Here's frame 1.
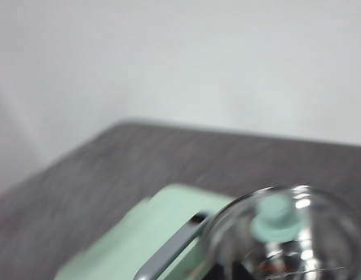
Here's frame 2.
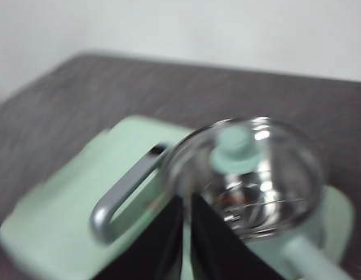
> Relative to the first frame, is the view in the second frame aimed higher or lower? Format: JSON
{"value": "lower"}
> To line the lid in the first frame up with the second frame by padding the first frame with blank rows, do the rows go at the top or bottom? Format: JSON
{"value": "bottom"}
